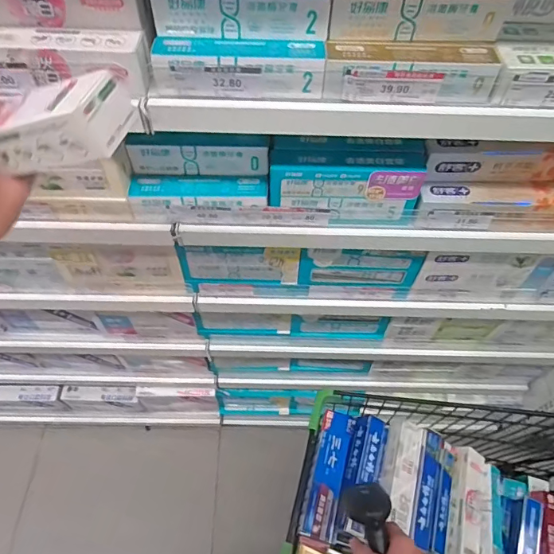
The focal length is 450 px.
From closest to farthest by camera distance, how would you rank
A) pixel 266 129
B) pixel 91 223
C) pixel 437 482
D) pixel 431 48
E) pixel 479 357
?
pixel 431 48 → pixel 266 129 → pixel 91 223 → pixel 437 482 → pixel 479 357

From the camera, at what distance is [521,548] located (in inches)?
33.68

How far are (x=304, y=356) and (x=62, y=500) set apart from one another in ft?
2.973

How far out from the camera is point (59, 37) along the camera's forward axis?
49.4cm

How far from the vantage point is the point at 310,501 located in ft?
2.592

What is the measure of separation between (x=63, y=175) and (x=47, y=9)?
0.218m

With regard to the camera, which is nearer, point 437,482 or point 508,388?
point 437,482

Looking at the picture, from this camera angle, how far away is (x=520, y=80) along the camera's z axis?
0.496 meters

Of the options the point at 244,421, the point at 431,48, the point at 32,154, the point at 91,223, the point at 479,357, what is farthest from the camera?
the point at 244,421

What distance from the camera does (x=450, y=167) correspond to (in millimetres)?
661

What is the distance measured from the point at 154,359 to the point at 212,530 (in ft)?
1.999

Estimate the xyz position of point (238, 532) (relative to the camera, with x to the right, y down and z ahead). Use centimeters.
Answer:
(-12.0, 79.0, 138.0)

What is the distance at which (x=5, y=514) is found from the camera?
1.325 meters

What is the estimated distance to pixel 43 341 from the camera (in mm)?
1093

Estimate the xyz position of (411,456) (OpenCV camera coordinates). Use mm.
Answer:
(253, 338, 839)

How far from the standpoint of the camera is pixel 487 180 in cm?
67.9

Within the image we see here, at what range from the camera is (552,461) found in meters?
0.937

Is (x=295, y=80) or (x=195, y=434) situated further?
(x=195, y=434)

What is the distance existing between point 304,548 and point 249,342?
18.03 inches

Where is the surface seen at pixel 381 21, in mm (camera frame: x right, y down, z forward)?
(115, -282, 491)

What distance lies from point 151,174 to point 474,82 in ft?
1.523

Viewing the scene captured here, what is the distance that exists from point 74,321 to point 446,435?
0.831m

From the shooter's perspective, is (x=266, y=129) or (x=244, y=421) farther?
(x=244, y=421)
